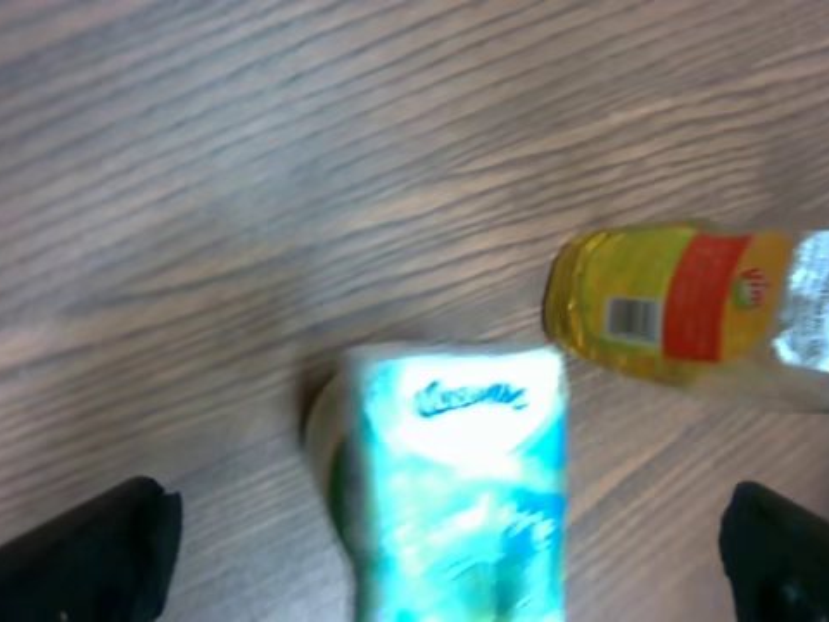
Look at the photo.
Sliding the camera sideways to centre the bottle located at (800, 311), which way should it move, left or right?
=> Right
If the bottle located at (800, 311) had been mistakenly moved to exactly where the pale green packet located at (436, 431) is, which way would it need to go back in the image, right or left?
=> Right
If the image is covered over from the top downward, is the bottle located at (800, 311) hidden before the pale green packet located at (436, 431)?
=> Yes
